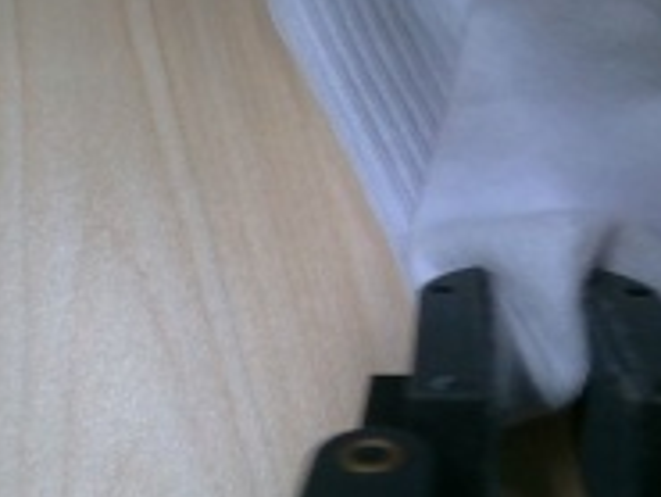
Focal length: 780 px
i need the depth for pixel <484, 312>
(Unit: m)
0.084 meters from the camera.
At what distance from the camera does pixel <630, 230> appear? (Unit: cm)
9.6 centimeters or so.
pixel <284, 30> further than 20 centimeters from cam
no
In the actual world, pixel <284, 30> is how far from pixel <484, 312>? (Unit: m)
Around 0.073 meters, point to point.
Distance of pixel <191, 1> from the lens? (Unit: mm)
Depth: 151 millimeters.
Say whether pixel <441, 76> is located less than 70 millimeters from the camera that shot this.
no
